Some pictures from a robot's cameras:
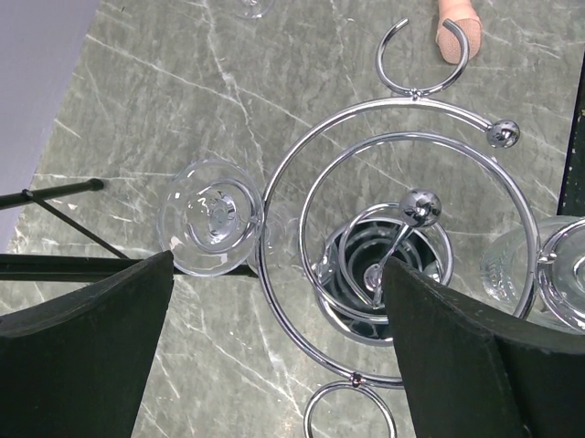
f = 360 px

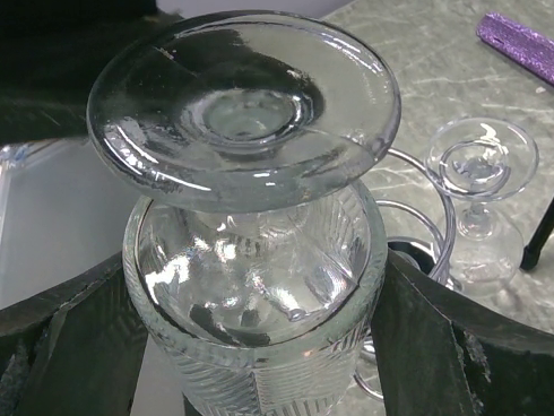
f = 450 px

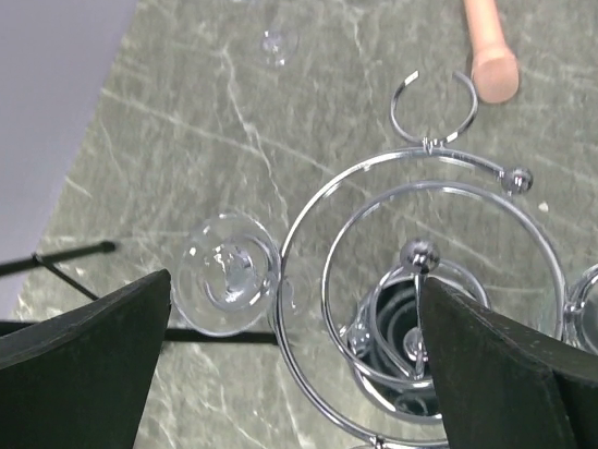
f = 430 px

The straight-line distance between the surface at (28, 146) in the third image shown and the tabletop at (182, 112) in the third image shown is 0.21 m.
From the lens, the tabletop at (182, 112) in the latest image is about 0.61 m away.
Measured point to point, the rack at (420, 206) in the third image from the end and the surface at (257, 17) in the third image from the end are 0.50 m apart.
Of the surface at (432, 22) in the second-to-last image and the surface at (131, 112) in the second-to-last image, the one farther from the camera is the surface at (432, 22) in the second-to-last image.
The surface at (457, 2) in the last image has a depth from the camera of 0.53 m.
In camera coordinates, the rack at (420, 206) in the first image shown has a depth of 0.12 m.
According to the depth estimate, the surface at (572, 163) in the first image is 0.39 m from the camera.
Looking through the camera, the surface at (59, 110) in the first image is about 0.56 m away.
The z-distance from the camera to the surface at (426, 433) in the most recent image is 0.40 m.
